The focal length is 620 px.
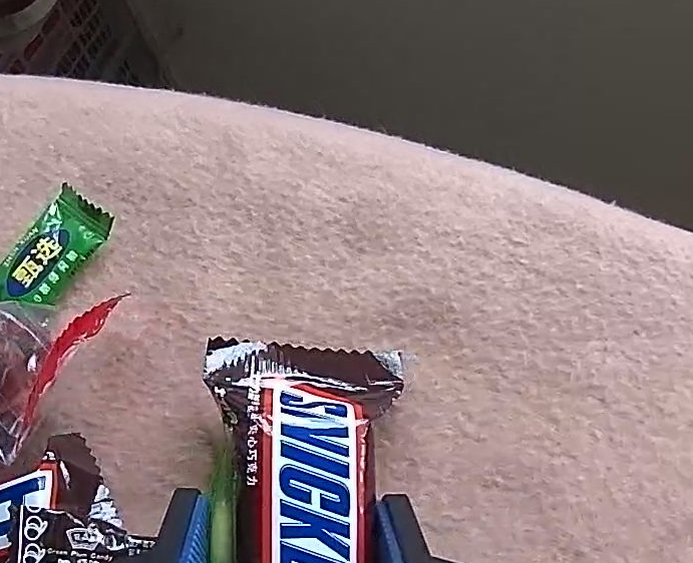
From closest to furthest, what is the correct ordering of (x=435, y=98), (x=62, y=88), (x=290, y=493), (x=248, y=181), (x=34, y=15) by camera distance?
1. (x=290, y=493)
2. (x=248, y=181)
3. (x=62, y=88)
4. (x=34, y=15)
5. (x=435, y=98)

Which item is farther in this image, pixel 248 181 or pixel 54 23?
pixel 54 23

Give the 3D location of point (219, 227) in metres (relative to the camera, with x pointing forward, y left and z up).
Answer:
(0.158, 0.033, 0.014)

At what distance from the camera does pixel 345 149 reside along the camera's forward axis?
166 millimetres

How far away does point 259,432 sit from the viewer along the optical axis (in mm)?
114

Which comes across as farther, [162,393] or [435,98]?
[435,98]

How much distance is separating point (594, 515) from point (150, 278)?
12.3 cm

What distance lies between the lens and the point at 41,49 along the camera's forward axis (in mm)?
625

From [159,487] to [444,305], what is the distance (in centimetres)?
8.0

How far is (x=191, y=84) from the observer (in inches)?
35.45

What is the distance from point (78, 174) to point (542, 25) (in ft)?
1.855

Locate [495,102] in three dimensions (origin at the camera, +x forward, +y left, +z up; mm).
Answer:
(737, -188, 225)

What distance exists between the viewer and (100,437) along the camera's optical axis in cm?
14.1

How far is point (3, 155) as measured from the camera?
0.584 feet

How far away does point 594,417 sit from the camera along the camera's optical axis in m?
0.132

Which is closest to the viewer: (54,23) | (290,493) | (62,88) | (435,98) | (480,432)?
(290,493)

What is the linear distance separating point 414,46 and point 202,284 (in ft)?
2.034

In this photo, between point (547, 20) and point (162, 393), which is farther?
point (547, 20)

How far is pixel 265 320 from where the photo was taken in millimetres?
148

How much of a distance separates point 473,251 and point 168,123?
3.76 inches

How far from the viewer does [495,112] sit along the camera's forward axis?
75.6 centimetres

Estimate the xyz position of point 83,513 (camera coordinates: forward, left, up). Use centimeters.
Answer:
(12.1, 5.8, -5.1)
